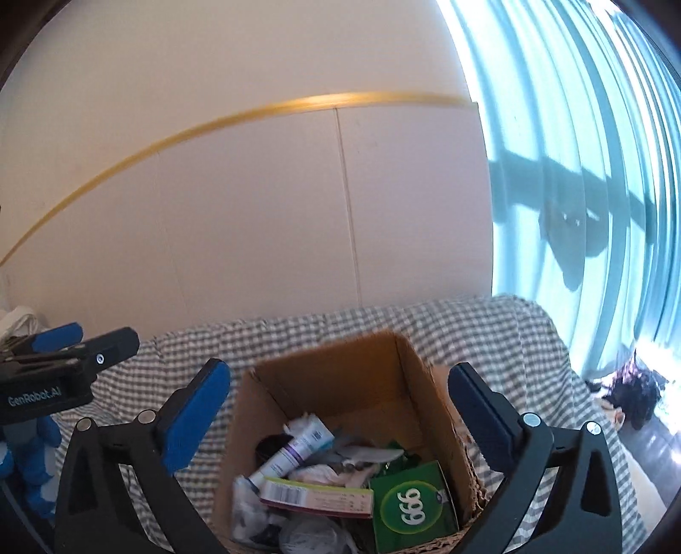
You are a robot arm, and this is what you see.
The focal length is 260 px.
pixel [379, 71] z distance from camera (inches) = 16.0
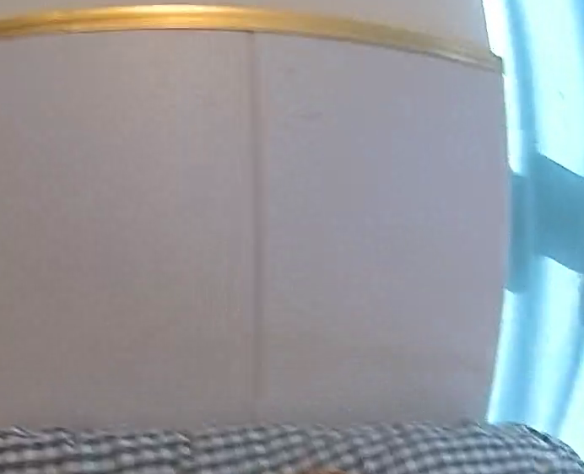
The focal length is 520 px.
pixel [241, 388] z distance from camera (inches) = 21.4
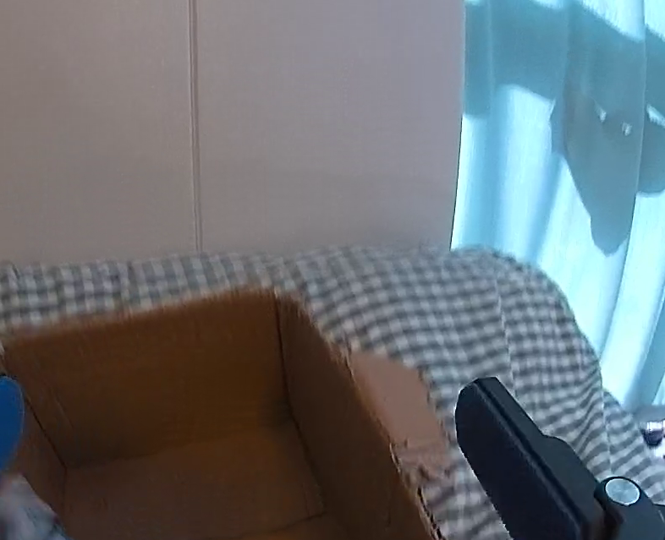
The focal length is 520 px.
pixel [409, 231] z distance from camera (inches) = 26.2
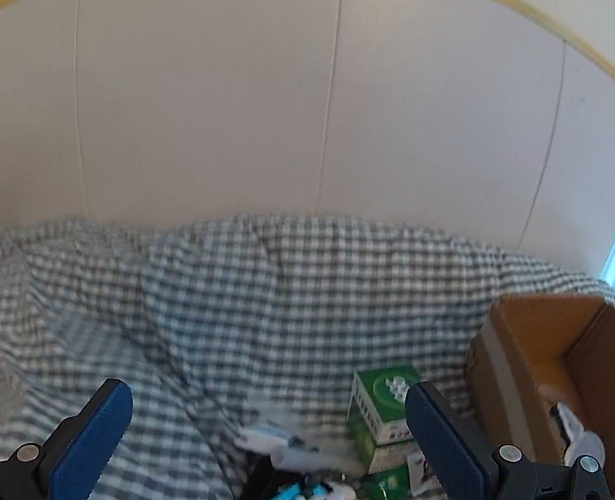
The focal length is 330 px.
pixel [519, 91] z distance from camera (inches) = 16.4
